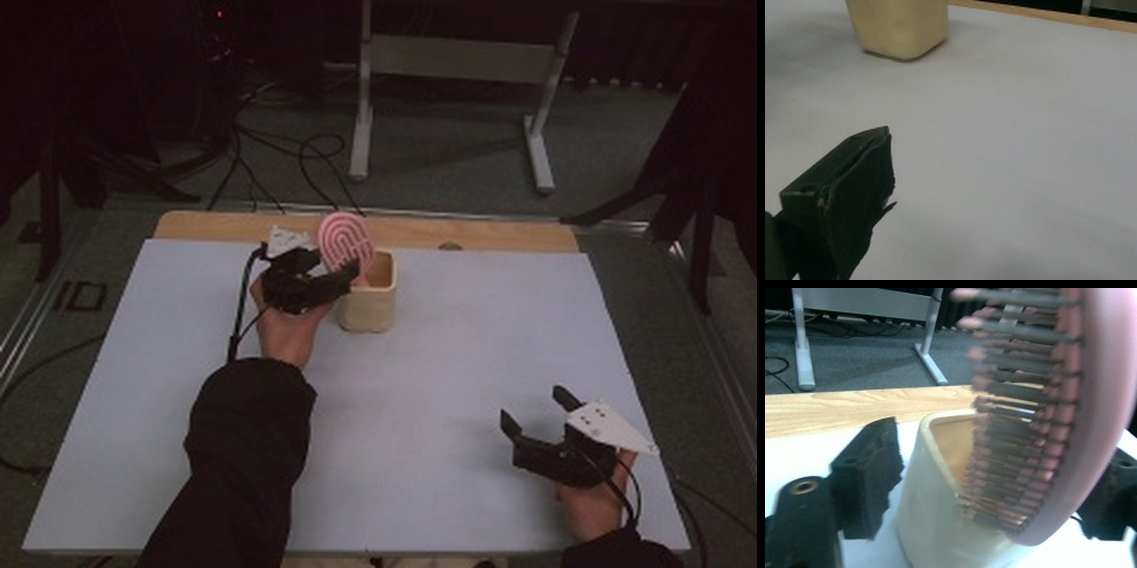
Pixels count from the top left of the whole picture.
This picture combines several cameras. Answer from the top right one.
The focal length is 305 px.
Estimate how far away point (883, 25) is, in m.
0.29
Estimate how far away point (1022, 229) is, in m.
0.17
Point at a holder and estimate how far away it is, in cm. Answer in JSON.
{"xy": [895, 7], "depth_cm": 27.8}
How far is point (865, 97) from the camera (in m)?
0.27
